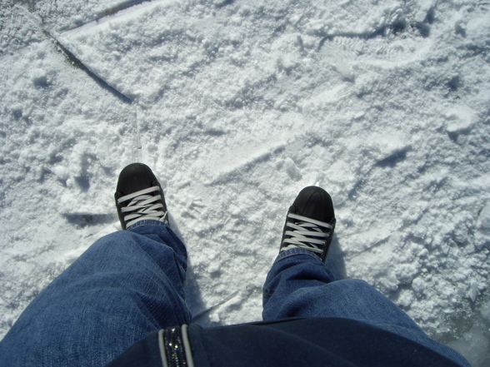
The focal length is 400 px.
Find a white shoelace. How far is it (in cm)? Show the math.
Position in the image: (306, 234)
Opposite edges: (285, 234), (331, 232)
Apparent size = sqrt((331 - 285)^2 + (234 - 232)^2) = 46 px
Real size ≈ 10.3 cm
Depth = focal length * real size / apparent size = 400 * 10.3 / 46 = 89.6 cm
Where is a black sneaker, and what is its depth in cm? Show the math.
Position in the image: (310, 222)
Opposite edges: (304, 248), (317, 187)
Apparent size = sqrt((317 - 304)^2 + (248 - 187)^2) = 62 px
Real size ≈ 13.8 cm
Depth = focal length * real size / apparent size = 400 * 13.8 / 62 = 89.0 cm
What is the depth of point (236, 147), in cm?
91.6
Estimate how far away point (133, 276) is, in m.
0.718
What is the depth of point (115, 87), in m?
0.903
